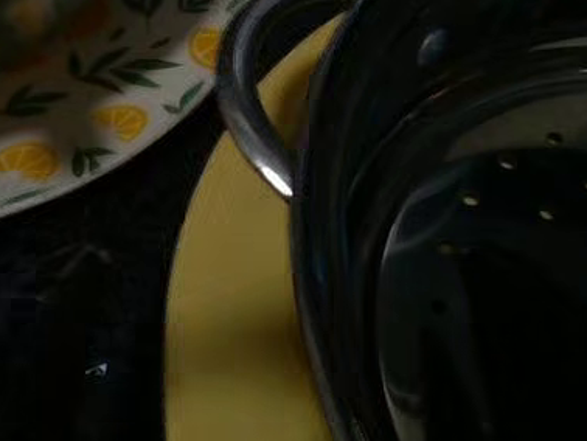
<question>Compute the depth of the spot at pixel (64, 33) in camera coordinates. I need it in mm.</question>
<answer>180 millimeters</answer>
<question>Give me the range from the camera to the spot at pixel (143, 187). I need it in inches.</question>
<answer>6.5 inches</answer>
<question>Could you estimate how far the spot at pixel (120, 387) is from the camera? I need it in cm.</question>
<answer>13.0 centimeters</answer>
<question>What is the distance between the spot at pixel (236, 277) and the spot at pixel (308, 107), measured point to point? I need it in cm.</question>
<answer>3.9 centimeters</answer>
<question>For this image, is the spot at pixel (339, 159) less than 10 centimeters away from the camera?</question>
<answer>Yep</answer>
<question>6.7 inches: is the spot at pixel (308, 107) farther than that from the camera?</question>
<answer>Nope</answer>
